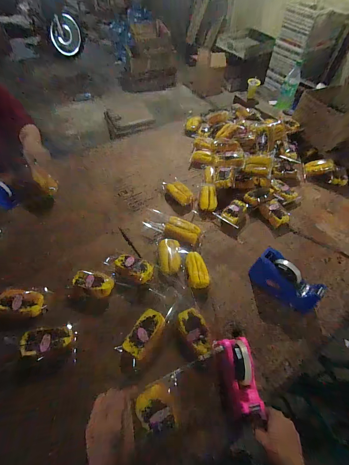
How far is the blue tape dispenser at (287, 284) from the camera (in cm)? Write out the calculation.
Edges: (256, 260), (316, 305)
Real size ≈ 22.2 cm
Size in the image = √((316 − 256)² + (305 − 260)²) = 75 px
Focal length ≈ 240 px
Distance = focal length × real size / size in the image = 240 × 22.2 / 75 = 71.0 cm
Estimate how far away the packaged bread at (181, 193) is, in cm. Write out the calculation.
Edges: (165, 183), (192, 204)
Real size ≈ 13.5 cm
Size in the image = √((192 − 165)² + (204 − 183)²) = 34 px
Distance = focal length × real size / size in the image = 240 × 13.5 / 34 = 95.3 cm
